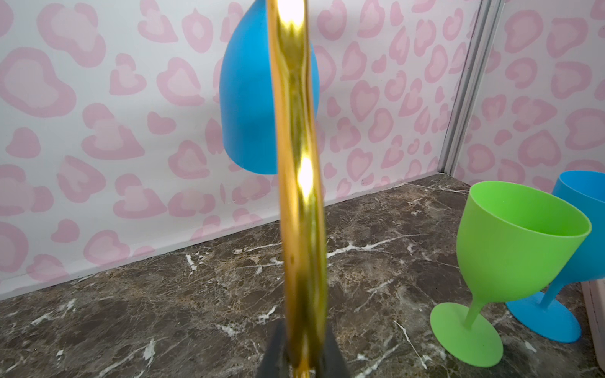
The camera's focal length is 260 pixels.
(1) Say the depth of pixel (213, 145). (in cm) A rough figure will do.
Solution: Approximately 43 cm.
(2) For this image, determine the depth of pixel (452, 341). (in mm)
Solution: Maybe 294 mm.
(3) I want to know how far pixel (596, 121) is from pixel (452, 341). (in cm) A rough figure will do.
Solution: 49 cm or so.
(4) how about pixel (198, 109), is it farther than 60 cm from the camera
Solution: No.
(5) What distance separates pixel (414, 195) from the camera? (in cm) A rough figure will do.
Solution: 57 cm or so.
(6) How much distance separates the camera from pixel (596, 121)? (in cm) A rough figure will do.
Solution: Pixel (596, 121) sits about 47 cm away.
